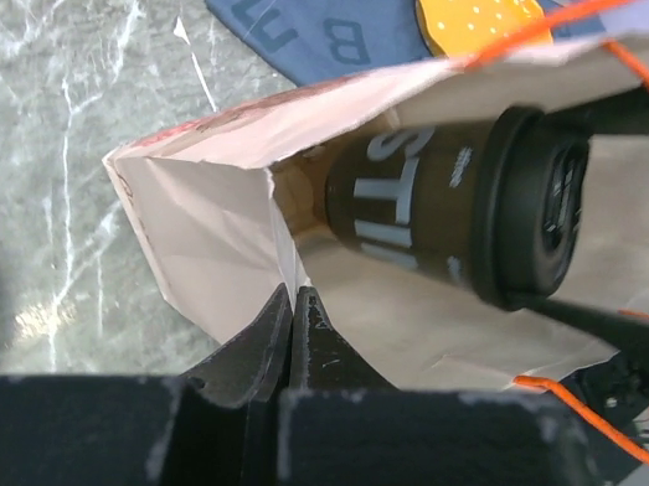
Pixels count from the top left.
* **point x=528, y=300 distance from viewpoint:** 19.0 cm
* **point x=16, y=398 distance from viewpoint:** 3.3 cm
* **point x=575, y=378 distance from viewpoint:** 50.1 cm
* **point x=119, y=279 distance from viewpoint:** 35.4 cm
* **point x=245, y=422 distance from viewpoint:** 4.9 cm
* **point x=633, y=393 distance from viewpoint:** 51.8 cm
